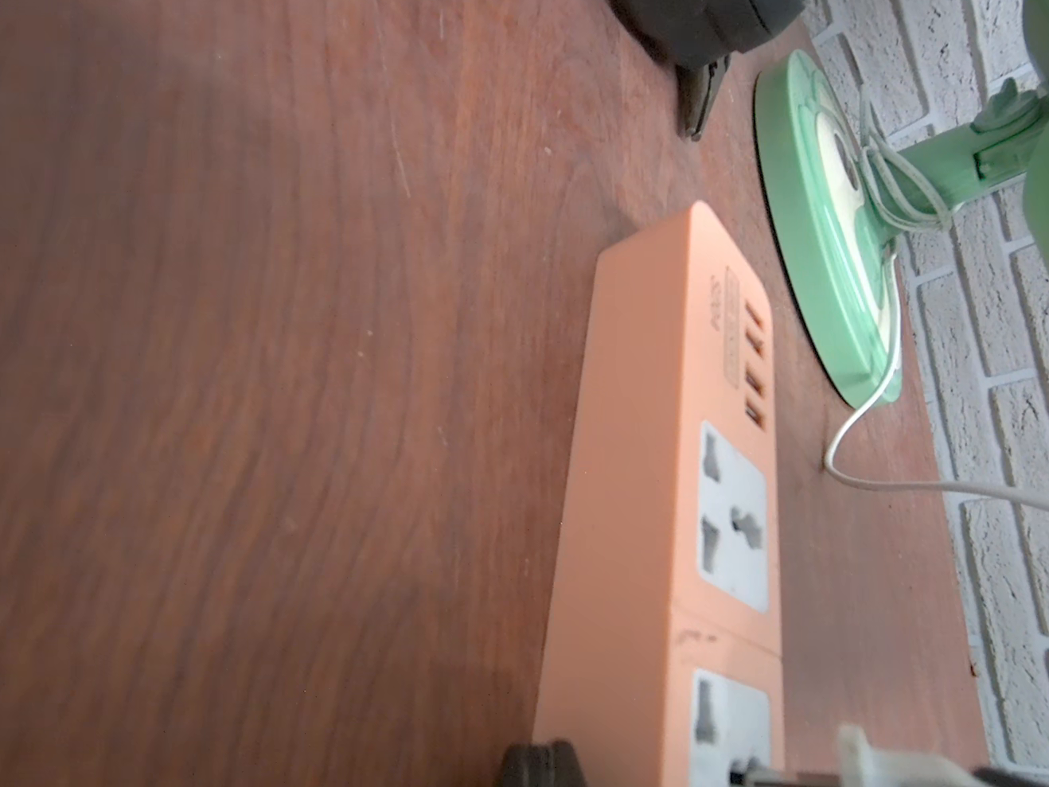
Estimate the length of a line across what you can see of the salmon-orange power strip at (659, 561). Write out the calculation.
Actual size ≈ 5.2 cm
Edge pixels: (556, 562), (777, 560)
Size in pixels = √((777 - 556)² + (562 - 560)²) = 221 px
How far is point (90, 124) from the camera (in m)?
0.069
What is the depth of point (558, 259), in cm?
13.6
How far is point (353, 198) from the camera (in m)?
0.096
